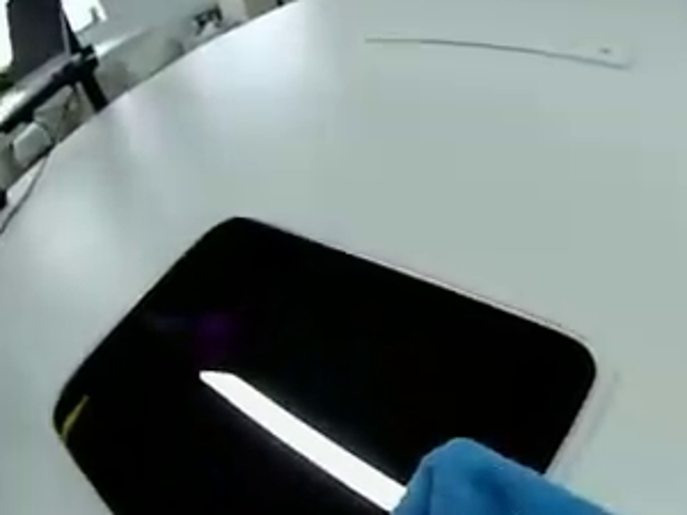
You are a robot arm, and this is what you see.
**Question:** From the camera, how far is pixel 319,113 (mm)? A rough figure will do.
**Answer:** 388 millimeters

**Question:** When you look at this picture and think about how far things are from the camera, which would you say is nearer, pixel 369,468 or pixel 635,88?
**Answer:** Pixel 369,468

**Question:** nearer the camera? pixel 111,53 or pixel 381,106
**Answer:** Pixel 381,106

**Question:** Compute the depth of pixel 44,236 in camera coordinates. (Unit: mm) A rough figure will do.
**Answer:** 419 millimeters

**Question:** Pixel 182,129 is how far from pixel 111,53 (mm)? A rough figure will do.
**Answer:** 2103 millimeters

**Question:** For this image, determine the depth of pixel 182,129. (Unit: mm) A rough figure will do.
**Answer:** 478 millimeters

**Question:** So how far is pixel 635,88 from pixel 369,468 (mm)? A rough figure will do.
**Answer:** 344 millimeters

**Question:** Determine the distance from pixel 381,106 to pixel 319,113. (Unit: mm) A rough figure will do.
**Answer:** 52 millimeters

